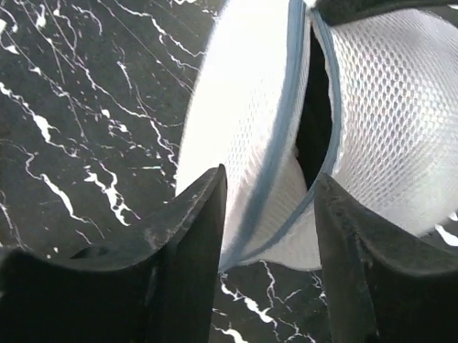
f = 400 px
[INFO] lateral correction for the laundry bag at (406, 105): Right.
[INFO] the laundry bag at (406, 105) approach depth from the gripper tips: 1.4 inches.
